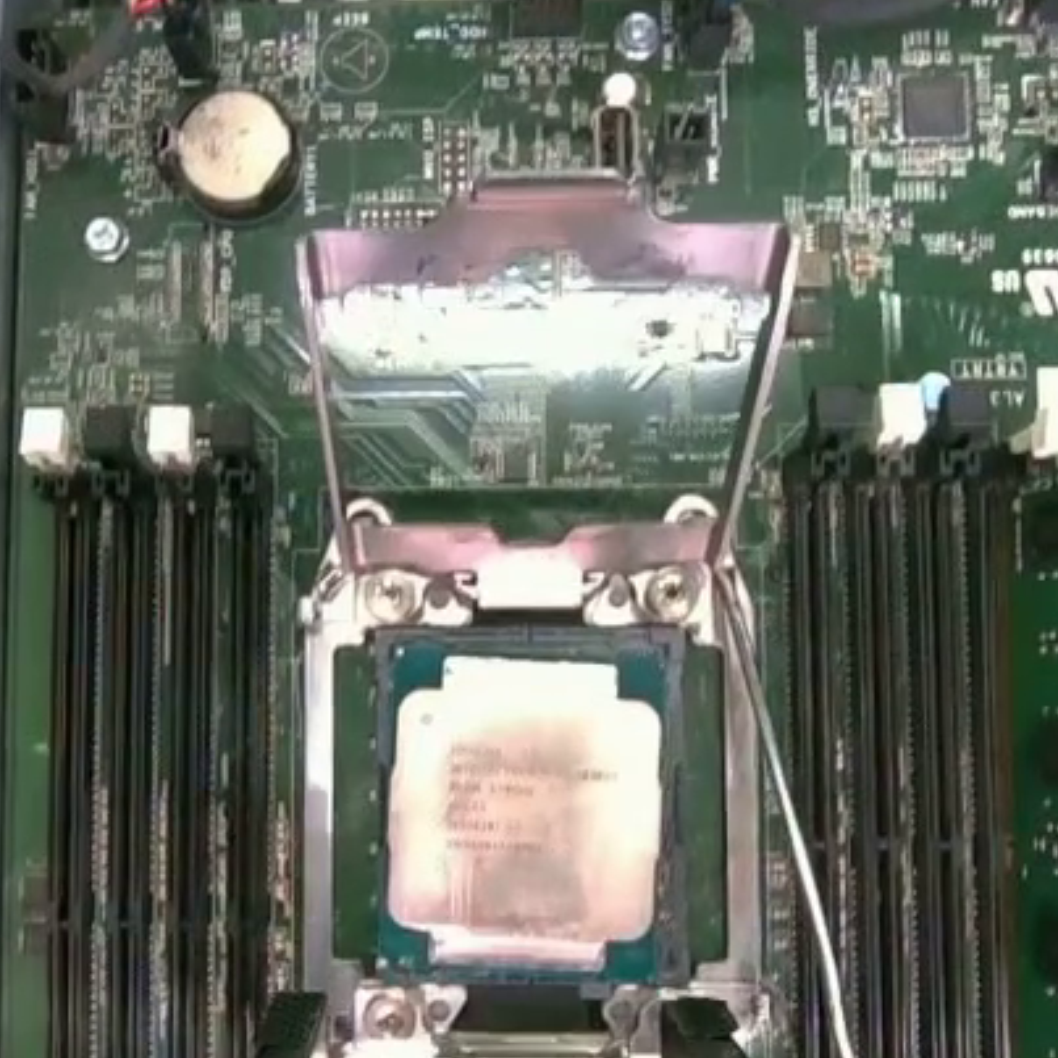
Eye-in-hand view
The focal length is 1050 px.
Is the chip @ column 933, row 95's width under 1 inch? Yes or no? yes
